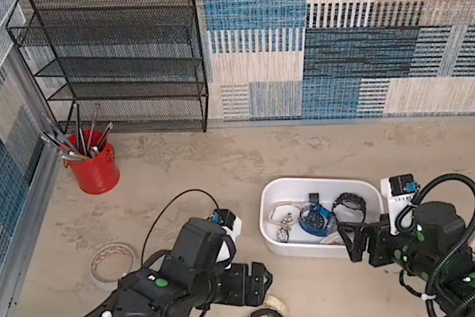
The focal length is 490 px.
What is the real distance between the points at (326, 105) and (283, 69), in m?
0.156
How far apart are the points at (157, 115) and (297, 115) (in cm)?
35.6
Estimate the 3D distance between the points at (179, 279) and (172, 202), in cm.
19.9
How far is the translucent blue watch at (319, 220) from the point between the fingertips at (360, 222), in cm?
16.7
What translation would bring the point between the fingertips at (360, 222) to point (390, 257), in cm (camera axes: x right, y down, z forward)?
2.9, 4.4, -9.8
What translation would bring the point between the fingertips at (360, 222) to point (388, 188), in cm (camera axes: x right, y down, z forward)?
2.7, -6.4, -9.5
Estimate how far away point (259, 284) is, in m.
0.763
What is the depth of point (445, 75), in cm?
118.0
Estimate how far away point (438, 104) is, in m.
1.249
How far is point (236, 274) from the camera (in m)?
0.762
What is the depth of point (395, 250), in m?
0.769
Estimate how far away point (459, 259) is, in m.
0.681
